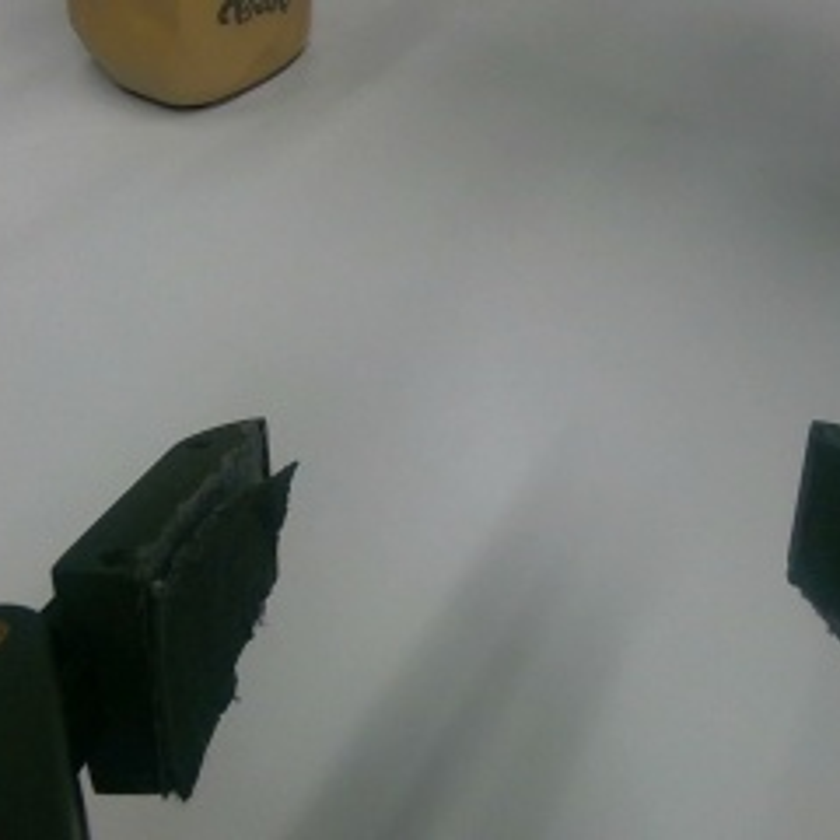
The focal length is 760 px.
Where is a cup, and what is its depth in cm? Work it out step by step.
Pixel: (194, 40)
Endpoints: (89, 54), (299, 54)
Size in pixels = 299 - 89 = 210 px
Actual size: about 7.1 cm
Distance from the camera = focal length * actual size / size in pixels = 760 * 7.1 / 210 = 25.7 cm
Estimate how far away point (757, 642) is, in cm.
18.2
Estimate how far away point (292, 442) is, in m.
0.197
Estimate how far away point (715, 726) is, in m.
0.170
